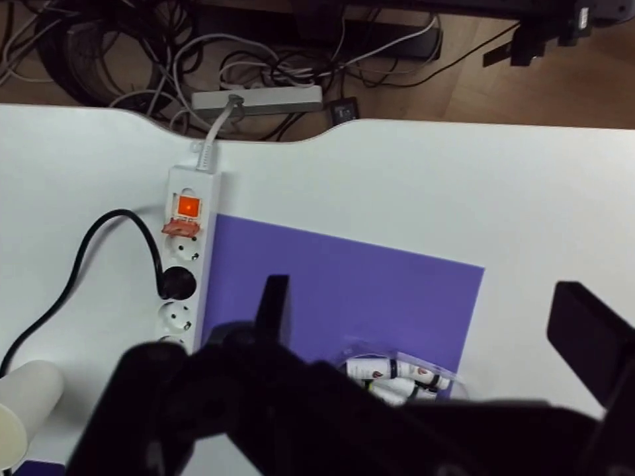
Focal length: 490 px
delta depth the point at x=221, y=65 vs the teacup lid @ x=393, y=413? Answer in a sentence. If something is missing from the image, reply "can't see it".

can't see it

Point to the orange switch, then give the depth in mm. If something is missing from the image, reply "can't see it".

x=188, y=207, 521 mm

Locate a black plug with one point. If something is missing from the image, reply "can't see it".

x=178, y=283

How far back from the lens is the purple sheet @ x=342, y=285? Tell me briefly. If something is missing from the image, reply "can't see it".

About 579 mm.

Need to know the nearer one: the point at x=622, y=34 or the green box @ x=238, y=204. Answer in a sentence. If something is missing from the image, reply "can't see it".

can't see it

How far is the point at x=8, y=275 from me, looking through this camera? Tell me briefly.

About 582 mm.

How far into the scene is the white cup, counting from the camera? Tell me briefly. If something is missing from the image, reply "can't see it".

Roughly 501 mm.

